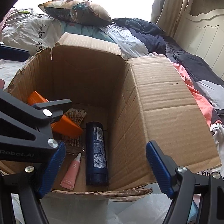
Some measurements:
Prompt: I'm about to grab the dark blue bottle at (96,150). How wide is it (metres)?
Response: approximately 0.039 m

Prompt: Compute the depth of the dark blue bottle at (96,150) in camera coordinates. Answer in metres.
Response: approximately 0.235 m

